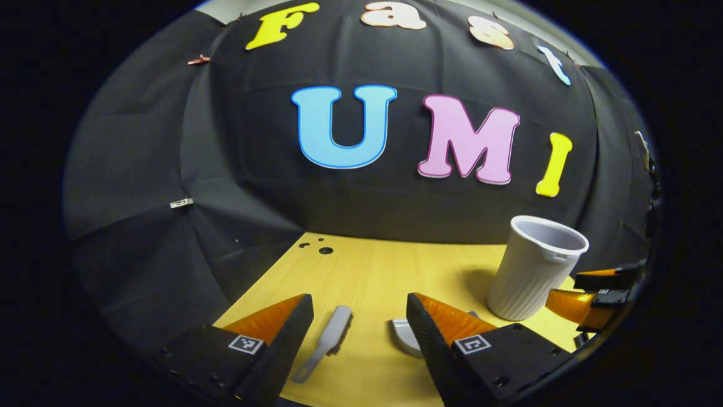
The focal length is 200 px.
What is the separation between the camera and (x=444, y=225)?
0.701 m

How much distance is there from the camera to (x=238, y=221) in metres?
0.693

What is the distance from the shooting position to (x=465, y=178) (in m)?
0.618

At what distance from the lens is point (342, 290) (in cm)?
52.7

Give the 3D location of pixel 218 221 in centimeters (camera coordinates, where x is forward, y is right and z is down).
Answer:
(62.7, -54.9, 7.8)

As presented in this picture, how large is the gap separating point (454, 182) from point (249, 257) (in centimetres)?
87.8

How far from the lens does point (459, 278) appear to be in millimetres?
569

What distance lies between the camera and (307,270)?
1.977ft

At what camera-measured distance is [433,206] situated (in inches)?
26.71

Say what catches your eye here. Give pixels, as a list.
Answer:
- broom (326, 341)

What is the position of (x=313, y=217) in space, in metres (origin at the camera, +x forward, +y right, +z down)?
(0.761, -0.188, 0.062)

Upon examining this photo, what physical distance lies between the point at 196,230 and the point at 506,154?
1.145 m

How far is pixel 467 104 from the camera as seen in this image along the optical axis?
515mm

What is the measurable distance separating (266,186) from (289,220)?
7.16 inches

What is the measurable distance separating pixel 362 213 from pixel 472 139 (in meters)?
0.488
